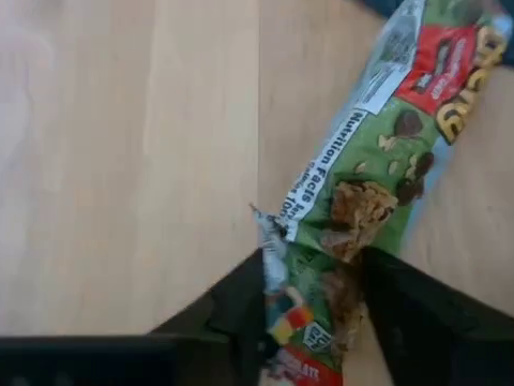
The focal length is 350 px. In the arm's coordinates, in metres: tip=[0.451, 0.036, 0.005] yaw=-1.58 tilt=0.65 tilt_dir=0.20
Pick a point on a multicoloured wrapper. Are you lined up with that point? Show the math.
Multicoloured wrapper: pixel (349, 210)
Where the gripper would land, going straight down: (314, 257)
Gap right in the image ≈ 0.011 m
Gap up in the image ≈ 0.009 m
Image right, in the arm's axes = (cos(yaw), sin(yaw)) = (cos(-1.58), sin(-1.58)) = (-0.009, -1.000)
Image up, in the arm's axes = (-sin(yaw), cos(yaw)) = (1.000, -0.009)
Move = gap right × image right + gap up × image up = 0.011 × (-0.009, -1.000) + 0.009 × (1.000, -0.009) = (0.009, -0.011) m
Target = tip + move = (0.451, 0.036) + (0.009, -0.011) = (0.460, 0.025) m
Distance to move = √(0.009² + (-0.011)²) = 0.014 m
Lined up (within 0.02 m)? 0.014 < 0.02, so yes
